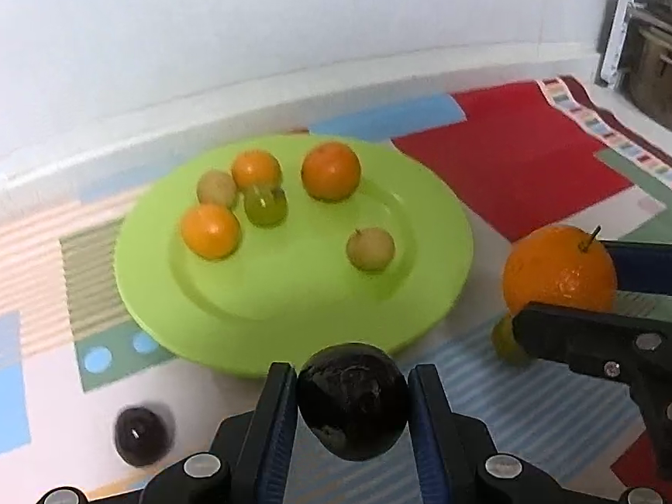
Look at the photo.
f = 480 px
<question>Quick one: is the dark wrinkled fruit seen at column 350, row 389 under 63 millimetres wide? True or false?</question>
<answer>True.</answer>
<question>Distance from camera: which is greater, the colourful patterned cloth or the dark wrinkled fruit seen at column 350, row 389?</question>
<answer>The colourful patterned cloth.</answer>
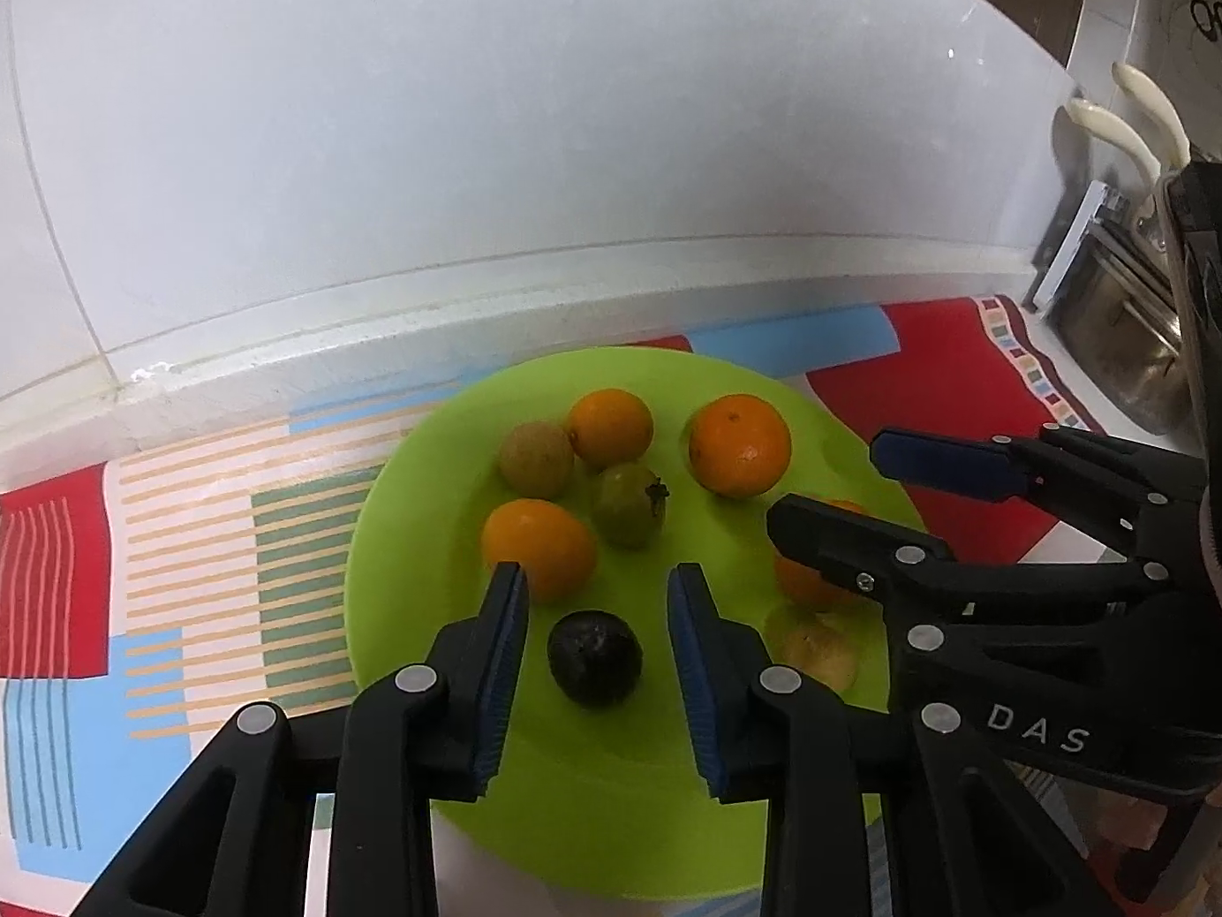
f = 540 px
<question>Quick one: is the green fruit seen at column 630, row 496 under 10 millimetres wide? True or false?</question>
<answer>False.</answer>
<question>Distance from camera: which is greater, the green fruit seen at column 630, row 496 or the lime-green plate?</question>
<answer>The green fruit.</answer>
